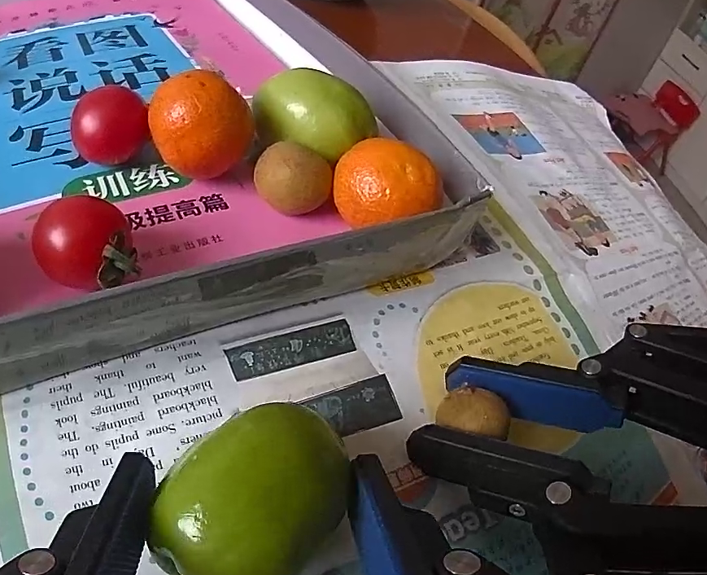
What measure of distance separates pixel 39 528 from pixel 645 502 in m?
0.219

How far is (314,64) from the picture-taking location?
25.1 centimetres

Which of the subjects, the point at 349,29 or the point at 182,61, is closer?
the point at 182,61

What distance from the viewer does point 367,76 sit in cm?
22.5

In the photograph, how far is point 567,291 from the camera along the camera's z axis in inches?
9.09

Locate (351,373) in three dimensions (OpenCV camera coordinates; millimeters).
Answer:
(-1, 28, 163)

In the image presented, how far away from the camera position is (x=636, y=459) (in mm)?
182

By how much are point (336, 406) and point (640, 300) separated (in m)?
0.202

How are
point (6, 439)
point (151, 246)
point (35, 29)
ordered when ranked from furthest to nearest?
point (35, 29) > point (151, 246) > point (6, 439)

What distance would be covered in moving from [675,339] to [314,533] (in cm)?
13.9

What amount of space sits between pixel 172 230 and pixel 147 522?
0.102 m

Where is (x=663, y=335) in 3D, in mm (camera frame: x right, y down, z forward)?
(111, 13, 153)

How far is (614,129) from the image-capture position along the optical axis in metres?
2.496

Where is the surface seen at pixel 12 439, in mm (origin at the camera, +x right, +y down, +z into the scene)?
(-94, 42, 112)

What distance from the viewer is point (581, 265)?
9.82 inches

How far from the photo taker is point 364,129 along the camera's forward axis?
0.184m

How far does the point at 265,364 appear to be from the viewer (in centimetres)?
15.5

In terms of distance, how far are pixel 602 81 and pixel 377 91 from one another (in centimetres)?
258.9

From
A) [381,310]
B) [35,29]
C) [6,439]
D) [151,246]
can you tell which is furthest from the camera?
[35,29]

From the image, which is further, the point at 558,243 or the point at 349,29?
the point at 349,29

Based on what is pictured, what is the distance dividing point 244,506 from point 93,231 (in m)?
0.084

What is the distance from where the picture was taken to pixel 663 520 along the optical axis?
0.095 metres

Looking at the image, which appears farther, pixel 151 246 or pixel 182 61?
pixel 182 61
